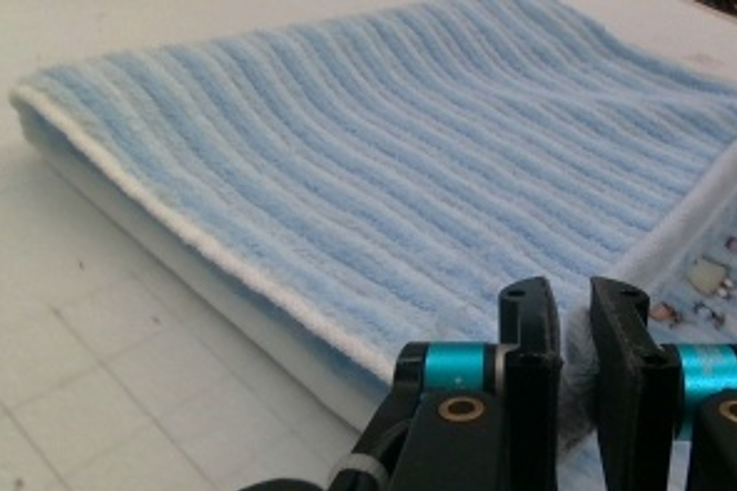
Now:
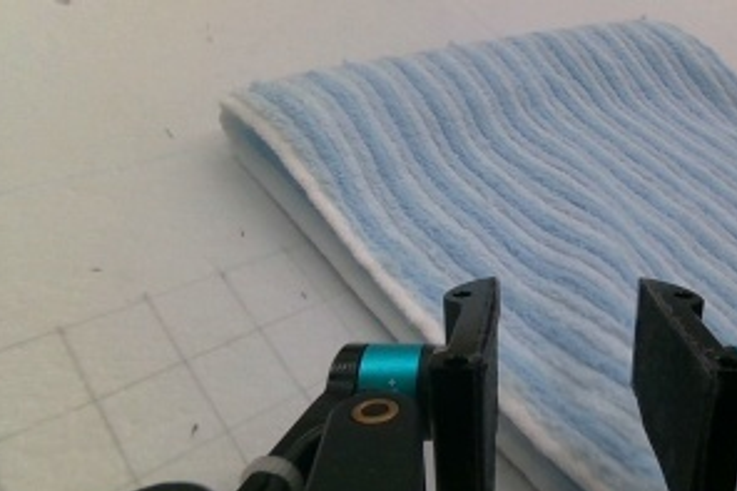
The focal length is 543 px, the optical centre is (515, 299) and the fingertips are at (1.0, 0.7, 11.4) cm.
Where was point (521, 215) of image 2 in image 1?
[388, 200]
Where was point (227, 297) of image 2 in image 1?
[62, 336]
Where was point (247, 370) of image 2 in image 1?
[87, 410]
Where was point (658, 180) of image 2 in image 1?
[531, 145]
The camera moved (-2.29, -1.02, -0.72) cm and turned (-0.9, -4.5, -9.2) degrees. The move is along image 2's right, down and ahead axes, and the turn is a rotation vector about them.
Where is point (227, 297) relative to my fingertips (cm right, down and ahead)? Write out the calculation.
In image 1: (62, 336)
Lens distortion: small
With the camera's turn undone = (62, 336) rotated by (0.9, 4.5, 9.2) degrees = (130, 260)
Parallax in x = 130 − 227 = -97 px
Pixels from centre = 130 − 515 = -385 px
Depth = (focal length × move right − pixels from centre × move ahead) / parallax = (543 × (-2.29) − (-385) × (-0.72)) / (-97) = (-1243.47 − 277.2) / (-97) = -1520.67 / (-97) = 15.7 cm
Right of the camera = (x − centre x) × depth / focal length = (227 − 515) × 15.7 / 543 = -8.3 cm
Down from the camera = (y − centre y) × depth / focal length = (297 − 299) × 15.7 / 543 = -0.1 cm
Offset = (right, down, depth) − fingertips = (-8.3, -0.1, 15.7) − (1.0, 0.7, 11.4) = (-9.3, -0.8, 4.3) cm
Would the fingertips close on that exact spot? no
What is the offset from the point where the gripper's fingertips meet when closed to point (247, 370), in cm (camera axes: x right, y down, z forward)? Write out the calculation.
In image 1: (87, 410)
Lens distortion: small
With the camera's turn undone = (87, 410) rotated by (0.9, 4.5, 9.2) degrees = (142, 333)
Parallax in x = 142 − 247 = -105 px
Pixels from centre = 142 − 515 = -373 px
Depth = (focal length × move right − pixels from centre × move ahead) / parallax = (543 × (-2.29) − (-373) × (-0.72)) / (-105) = (-1243.47 − 268.56) / (-105) = -1512.03 / (-105) = 14.4 cm
Right of the camera = (x − centre x) × depth / focal length = (247 − 515) × 14.4 / 543 = -7.1 cm
Down from the camera = (y − centre y) × depth / focal length = (370 − 299) × 14.4 / 543 = 1.9 cm
Offset = (right, down, depth) − fingertips = (-7.1, 1.9, 14.4) − (1.0, 0.7, 11.4) = (-8.1, 1.2, 3.0) cm
Would the fingertips close on that exact spot? no
